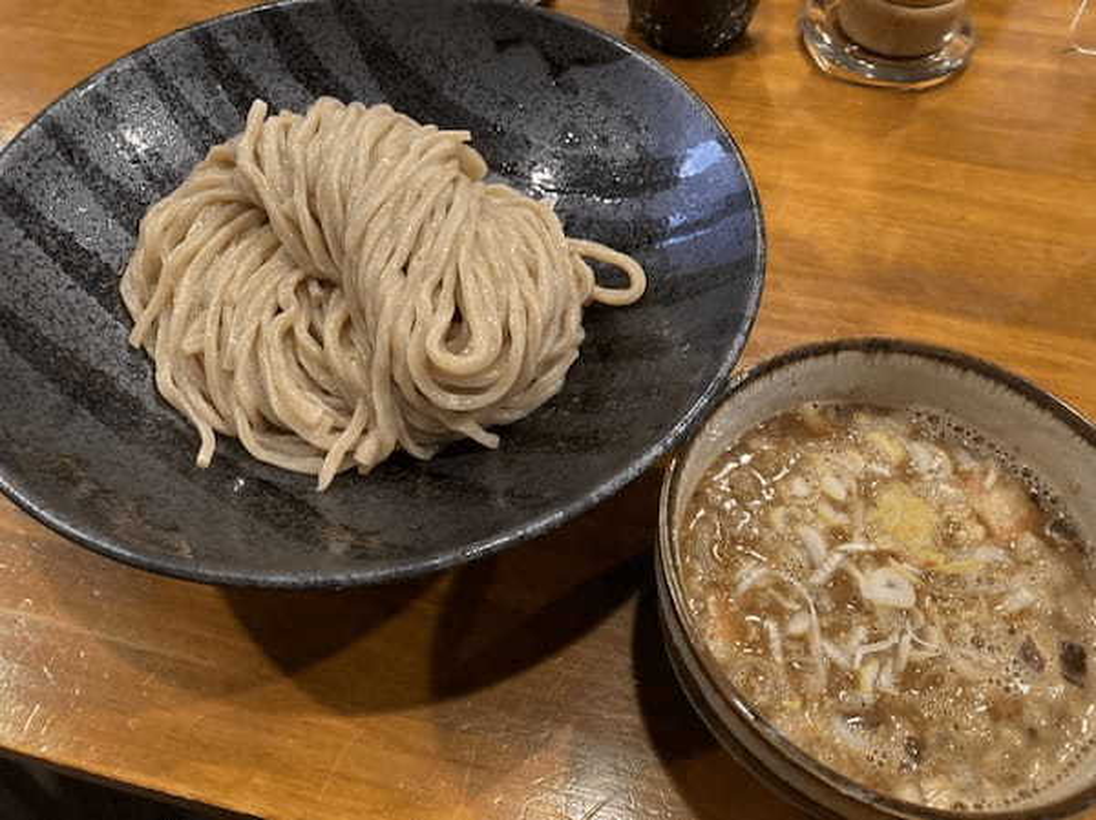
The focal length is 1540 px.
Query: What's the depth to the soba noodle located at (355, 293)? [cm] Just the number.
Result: 47.7
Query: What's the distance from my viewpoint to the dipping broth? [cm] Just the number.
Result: 40.1
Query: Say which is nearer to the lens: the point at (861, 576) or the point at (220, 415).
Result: point at (861, 576)
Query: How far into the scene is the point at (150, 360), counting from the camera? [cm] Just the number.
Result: 48.4
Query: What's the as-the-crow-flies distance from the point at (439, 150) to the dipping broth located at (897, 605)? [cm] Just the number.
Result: 20.7
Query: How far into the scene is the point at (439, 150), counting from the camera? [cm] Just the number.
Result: 49.7
